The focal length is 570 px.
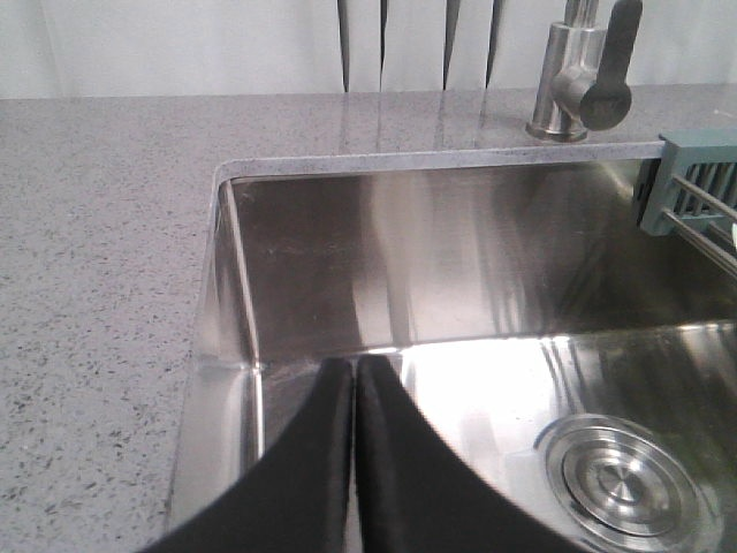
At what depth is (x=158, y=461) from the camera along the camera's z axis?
0.21 metres

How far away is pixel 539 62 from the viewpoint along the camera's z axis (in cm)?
62.4

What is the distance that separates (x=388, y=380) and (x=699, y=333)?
0.62 metres

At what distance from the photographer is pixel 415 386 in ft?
1.78

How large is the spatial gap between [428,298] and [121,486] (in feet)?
1.26

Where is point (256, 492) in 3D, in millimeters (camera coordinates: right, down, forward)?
(-11, 29, 69)

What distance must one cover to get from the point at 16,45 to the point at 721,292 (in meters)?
0.73

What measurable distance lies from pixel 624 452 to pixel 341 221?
0.31 metres

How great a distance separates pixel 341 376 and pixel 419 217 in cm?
40.7

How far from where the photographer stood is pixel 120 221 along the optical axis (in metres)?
0.36

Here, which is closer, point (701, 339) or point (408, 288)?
point (408, 288)

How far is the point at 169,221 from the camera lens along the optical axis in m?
0.36

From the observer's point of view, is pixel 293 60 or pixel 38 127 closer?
pixel 38 127

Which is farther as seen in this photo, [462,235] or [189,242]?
[462,235]

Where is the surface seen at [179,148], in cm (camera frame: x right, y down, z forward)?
(-14.1, -8.7, 46.8)

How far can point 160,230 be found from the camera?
0.35 meters

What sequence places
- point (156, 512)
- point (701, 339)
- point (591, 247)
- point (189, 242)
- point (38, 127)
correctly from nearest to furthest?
point (156, 512)
point (189, 242)
point (38, 127)
point (591, 247)
point (701, 339)

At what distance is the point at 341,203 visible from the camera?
0.48 meters

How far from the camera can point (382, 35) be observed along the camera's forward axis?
0.59 metres

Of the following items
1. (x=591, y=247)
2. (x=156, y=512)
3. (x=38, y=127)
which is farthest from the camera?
(x=591, y=247)

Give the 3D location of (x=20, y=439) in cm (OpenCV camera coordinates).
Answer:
(-12.6, 7.1, 22.0)

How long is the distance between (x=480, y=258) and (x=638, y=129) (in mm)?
186

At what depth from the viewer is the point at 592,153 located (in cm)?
49.3
